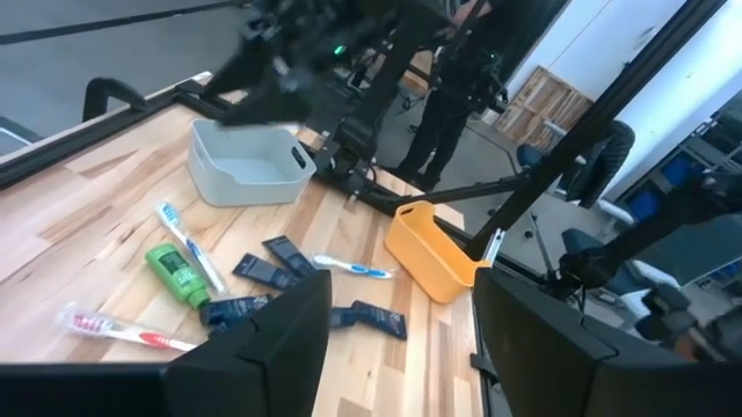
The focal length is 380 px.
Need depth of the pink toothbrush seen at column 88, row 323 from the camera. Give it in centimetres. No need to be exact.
~39 centimeters.
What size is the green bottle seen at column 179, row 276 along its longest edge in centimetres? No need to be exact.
~10 centimeters.
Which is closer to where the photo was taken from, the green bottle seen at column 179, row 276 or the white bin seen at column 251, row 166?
The green bottle.
